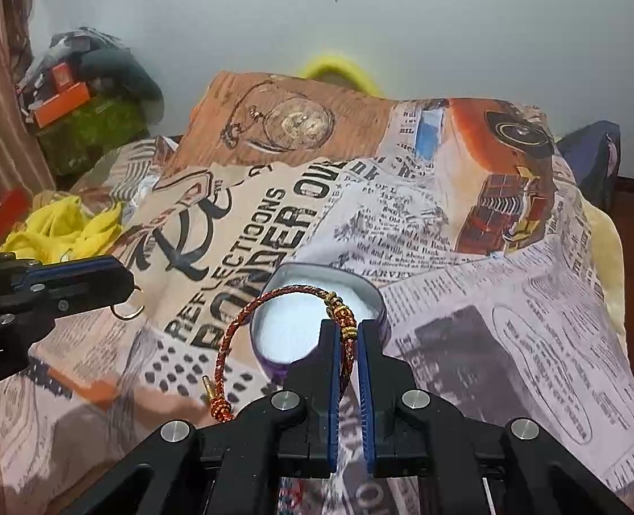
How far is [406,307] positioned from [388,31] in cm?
125.6

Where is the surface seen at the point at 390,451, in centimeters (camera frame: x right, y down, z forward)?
(1.5, 4.3, 6.7)

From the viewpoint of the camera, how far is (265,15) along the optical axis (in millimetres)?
1179

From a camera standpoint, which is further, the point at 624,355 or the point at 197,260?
the point at 197,260

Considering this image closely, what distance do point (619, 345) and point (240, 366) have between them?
0.325 meters

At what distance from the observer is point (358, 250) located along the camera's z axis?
0.332 metres

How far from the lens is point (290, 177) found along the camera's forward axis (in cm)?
41.6

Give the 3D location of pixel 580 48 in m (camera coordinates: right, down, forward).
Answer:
(1.022, -0.819, 0.898)

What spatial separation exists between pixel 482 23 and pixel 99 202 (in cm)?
145.5

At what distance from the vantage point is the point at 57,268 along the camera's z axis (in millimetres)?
128

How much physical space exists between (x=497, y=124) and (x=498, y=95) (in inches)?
31.62

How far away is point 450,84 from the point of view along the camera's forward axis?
1205 mm

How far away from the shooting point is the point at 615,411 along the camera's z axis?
0.526 feet

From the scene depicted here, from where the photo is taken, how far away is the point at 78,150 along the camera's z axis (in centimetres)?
131.2

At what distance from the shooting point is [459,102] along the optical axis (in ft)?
2.186

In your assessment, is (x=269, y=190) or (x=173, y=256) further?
(x=269, y=190)

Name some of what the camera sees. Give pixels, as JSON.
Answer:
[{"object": "red-and-gold braided bracelet", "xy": [262, 310]}]

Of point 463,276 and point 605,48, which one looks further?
point 605,48
